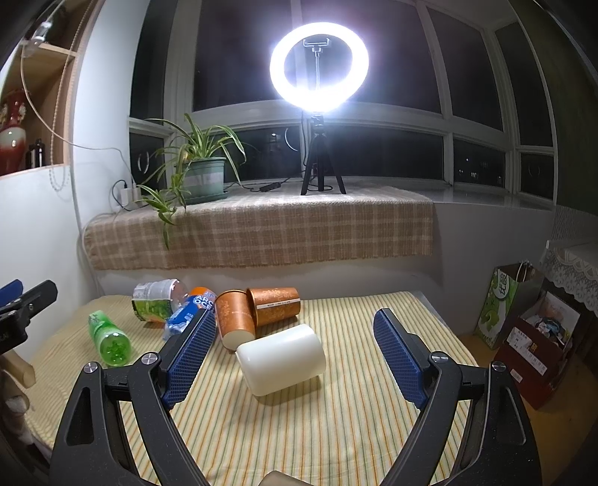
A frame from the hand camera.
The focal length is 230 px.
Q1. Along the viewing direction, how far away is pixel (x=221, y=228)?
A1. ~45.3 centimeters.

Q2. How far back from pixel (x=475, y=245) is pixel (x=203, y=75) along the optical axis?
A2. ~46.5 centimeters.

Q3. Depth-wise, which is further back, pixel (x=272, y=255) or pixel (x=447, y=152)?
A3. Pixel (x=447, y=152).

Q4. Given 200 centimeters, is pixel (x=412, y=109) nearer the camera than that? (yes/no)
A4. Yes.

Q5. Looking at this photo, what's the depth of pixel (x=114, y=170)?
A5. ~58.4 centimeters.

